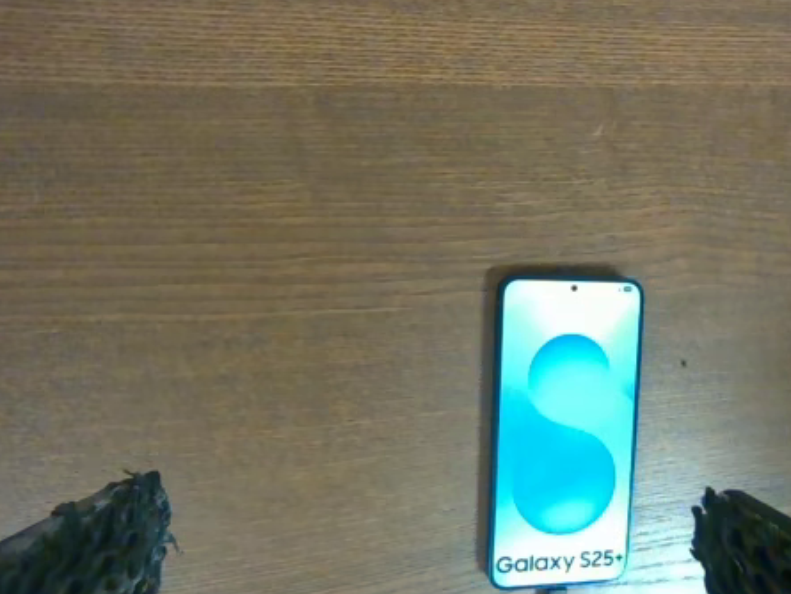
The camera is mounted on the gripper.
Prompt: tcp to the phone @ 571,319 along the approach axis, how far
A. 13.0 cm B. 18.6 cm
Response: B

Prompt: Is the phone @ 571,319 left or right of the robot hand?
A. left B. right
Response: B

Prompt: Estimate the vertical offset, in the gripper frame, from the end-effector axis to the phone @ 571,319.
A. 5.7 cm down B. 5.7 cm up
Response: A

